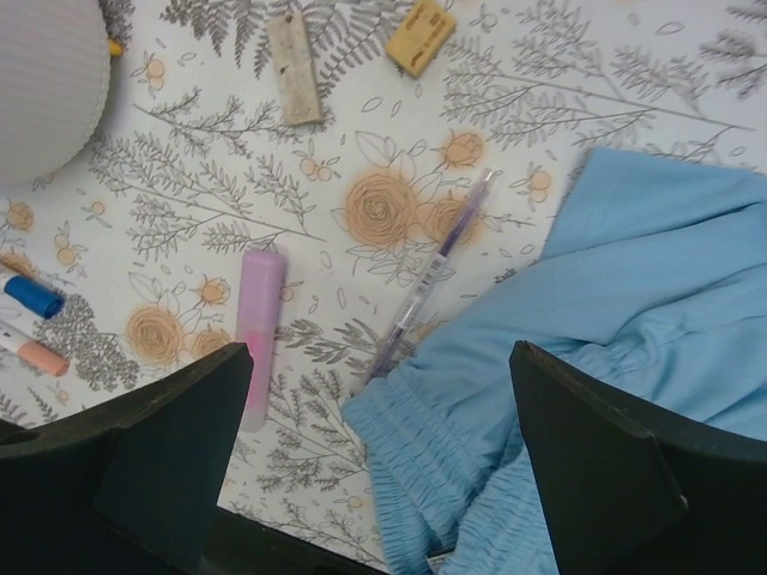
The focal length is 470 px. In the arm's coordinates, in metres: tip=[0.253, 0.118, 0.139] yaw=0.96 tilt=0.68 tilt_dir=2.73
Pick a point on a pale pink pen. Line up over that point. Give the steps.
Pale pink pen: pixel (259, 282)
Spot straight below the gripper: (417, 282)
Gap right in the picture ≈ -0.088 m
Gap up in the picture ≈ 0.000 m
Picture right, in the arm's axes = (cos(yaw), sin(yaw)) = (cos(0.96), sin(0.96)) = (0.574, 0.819)
Picture up, in the arm's axes = (-sin(yaw), cos(yaw)) = (-0.819, 0.574)
Move = gap right × picture right + gap up × picture up = -0.088 × (0.574, 0.819) + 0.000 × (-0.819, 0.574) = (-0.051, -0.072) m
Target = tip + move = (0.253, 0.118) + (-0.051, -0.072) = (0.202, 0.046) m
Length of the move = √((-0.051)² + (-0.072)²) = 0.088 m
Lined up to begin with (within 0.02 m)? 0.088 ≥ 0.02, so no
